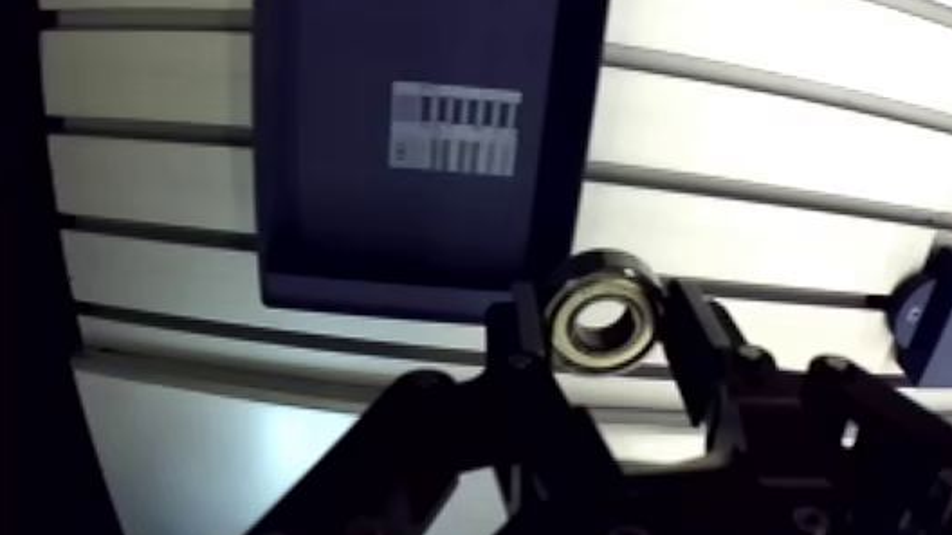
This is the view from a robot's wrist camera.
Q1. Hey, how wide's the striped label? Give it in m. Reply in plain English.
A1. For the striped label, the width is 0.049 m.

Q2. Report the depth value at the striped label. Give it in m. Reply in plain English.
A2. Along the camera's viewing axis, the striped label is 0.270 m out.

